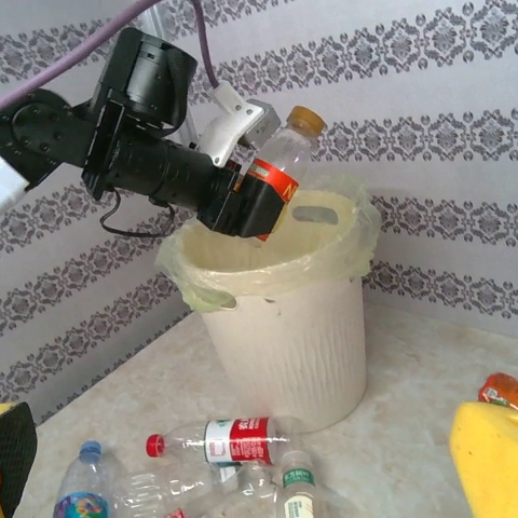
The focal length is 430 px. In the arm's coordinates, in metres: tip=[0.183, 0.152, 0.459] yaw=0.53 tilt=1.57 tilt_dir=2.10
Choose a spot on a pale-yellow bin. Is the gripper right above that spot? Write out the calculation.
Pale-yellow bin: at (296, 335)
Spot straight below the gripper: below the image
Gap right in the image: about 0.014 m
Gap up in the image: about 0.373 m
Image right, in the arm's axes = (cos(yaw), sin(yaw)) = (cos(0.53), sin(0.53)) = (0.863, 0.506)
Image up, in the arm's axes = (-sin(yaw), cos(yaw)) = (-0.506, 0.863)
Move = gap right * image right + gap up * image up = 0.014 * (0.863, 0.506) + 0.373 * (-0.506, 0.863) = (-0.177, 0.329) m
Goal = tip + move = (0.183, 0.152) + (-0.177, 0.329) = (0.006, 0.481) m
Distance to move = sqrt((-0.177)^2 + 0.329^2) = 0.374 m
Lined up (within 0.02 m)? 0.374 >= 0.02, so no
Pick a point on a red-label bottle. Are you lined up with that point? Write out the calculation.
Red-label bottle: at (283, 157)
Spot straight below the gripper: below the image
Gap right in the image: about 0.041 m
Gap up in the image: about 0.367 m
Image right, in the arm's axes = (cos(yaw), sin(yaw)) = (cos(0.53), sin(0.53)) = (0.863, 0.506)
Image up, in the arm's axes = (-sin(yaw), cos(yaw)) = (-0.506, 0.863)
Move = gap right * image right + gap up * image up = 0.041 * (0.863, 0.506) + 0.367 * (-0.506, 0.863) = (-0.150, 0.337) m
Goal = tip + move = (0.183, 0.152) + (-0.150, 0.337) = (0.033, 0.489) m
Distance to move = sqrt((-0.150)^2 + 0.337^2) = 0.369 m
Lined up (within 0.02 m)? 0.369 >= 0.02, so no
